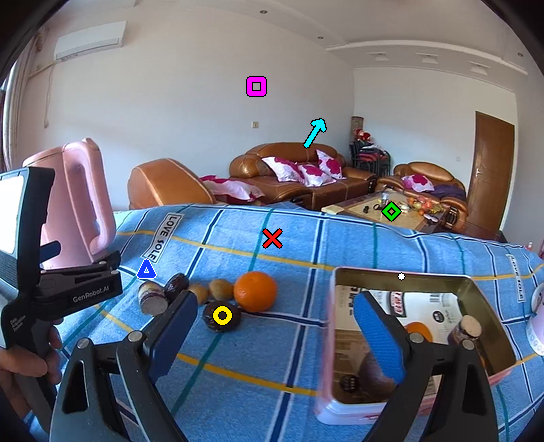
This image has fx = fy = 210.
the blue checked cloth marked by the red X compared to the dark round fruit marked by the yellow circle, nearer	dark round fruit
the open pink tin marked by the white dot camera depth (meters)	0.21
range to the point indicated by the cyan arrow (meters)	3.18
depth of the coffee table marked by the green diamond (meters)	1.48
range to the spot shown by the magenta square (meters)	2.23
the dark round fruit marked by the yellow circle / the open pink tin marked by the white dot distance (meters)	0.20
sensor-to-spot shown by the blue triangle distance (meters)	0.27
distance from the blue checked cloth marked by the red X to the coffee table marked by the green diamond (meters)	1.53
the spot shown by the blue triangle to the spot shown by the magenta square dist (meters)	2.80
